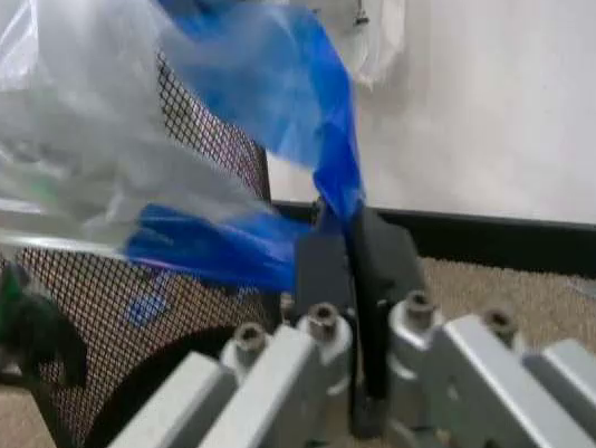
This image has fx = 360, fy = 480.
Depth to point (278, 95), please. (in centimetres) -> 14.9
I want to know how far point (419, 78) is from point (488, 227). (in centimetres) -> 16.2
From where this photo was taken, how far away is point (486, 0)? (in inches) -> 15.0
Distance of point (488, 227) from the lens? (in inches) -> 17.5
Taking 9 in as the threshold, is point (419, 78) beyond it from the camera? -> yes
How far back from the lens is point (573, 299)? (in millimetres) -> 387
